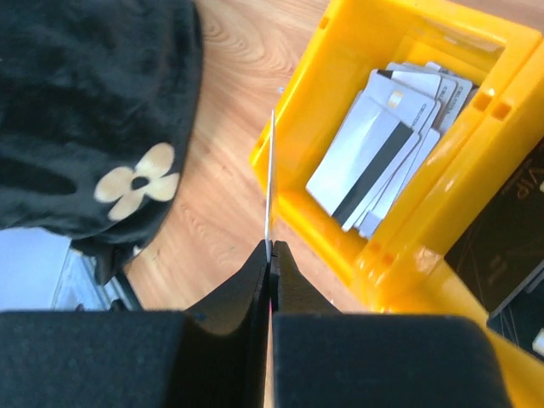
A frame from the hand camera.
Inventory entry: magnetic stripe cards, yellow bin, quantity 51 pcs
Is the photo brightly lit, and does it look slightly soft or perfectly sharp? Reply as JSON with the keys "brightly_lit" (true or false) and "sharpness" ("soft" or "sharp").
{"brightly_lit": true, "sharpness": "soft"}
does pixel (87, 36) sit closer to the lens than pixel (181, 271) does
Yep.
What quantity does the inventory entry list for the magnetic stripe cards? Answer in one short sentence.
The entry lists 51 pcs.
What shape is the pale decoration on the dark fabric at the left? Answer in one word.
Flower
Which one is closer up, pixel (31, 88) or the tray at (306, 93)?
The tray at (306, 93).
Please tell me the depth of pixel (477, 36) as seen from the camera.
6.5 inches.
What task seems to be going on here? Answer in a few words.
Possibly picking or sorting plastic cards
